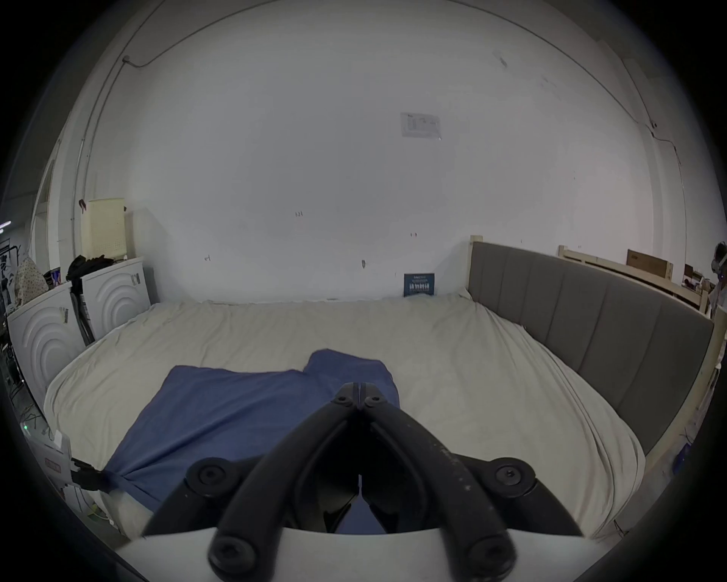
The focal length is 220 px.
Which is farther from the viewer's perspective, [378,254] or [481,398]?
[378,254]

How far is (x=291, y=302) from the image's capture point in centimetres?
108.4

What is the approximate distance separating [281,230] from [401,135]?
83.2 cm

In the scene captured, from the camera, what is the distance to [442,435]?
0.332 meters

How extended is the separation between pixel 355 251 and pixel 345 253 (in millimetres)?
55

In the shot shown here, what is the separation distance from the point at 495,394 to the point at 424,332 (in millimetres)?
347

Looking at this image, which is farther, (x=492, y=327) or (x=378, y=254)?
(x=378, y=254)

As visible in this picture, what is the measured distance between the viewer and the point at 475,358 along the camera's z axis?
0.538 metres

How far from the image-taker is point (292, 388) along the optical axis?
463mm

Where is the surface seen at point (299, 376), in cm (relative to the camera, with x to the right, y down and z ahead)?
(-16.4, 21.5, 50.6)

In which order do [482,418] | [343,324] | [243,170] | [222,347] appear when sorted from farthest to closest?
1. [243,170]
2. [343,324]
3. [222,347]
4. [482,418]

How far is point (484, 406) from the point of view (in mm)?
377

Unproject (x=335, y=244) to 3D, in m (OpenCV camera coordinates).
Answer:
(-0.151, -0.247, 1.117)

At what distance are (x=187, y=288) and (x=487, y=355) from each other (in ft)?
5.587

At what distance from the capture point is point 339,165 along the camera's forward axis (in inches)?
39.20

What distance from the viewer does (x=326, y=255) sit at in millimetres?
1131

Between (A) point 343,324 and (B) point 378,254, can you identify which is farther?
(B) point 378,254

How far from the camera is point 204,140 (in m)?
0.876

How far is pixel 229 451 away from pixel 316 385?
254mm

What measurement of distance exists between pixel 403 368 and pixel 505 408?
0.278m

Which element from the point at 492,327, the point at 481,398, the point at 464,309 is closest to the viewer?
the point at 481,398

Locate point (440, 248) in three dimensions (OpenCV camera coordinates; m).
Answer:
(0.428, -0.239, 1.136)

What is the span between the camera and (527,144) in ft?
3.038
